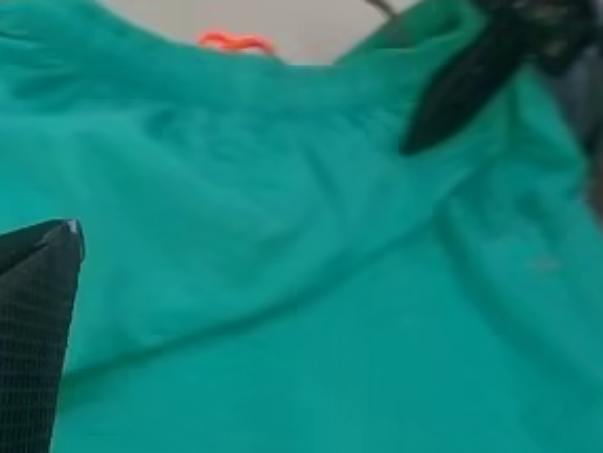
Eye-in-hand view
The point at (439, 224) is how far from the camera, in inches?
The camera is 14.4 inches from the point at (439, 224).
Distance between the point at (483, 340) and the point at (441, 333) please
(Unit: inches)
About 0.6 inches, straight-line.
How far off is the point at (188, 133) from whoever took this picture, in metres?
That's 0.370 metres.
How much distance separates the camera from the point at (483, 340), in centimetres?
I'd say 32.5 centimetres.
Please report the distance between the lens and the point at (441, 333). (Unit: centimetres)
32.6 centimetres or so.
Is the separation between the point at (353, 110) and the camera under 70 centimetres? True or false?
true
